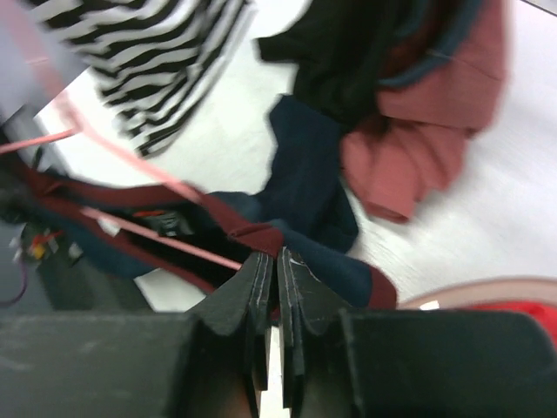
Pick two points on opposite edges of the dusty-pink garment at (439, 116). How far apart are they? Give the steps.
Real size: about 21.5 cm
Edges: (353, 191), (504, 61)
Size in the image = sqrt((504 - 353)^2 + (191 - 61)^2) = 199 px
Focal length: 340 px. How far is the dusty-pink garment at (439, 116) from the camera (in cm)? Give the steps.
Depth = focal length * real size / size in the image = 340 * 21.5 / 199 = 36.7 cm
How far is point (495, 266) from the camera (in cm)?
39.8
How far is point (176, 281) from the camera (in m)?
0.498
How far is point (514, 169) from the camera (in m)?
0.427
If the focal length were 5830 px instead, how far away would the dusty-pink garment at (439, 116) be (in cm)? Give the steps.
Depth = focal length * real size / size in the image = 5830 * 21.5 / 199 = 629.9 cm
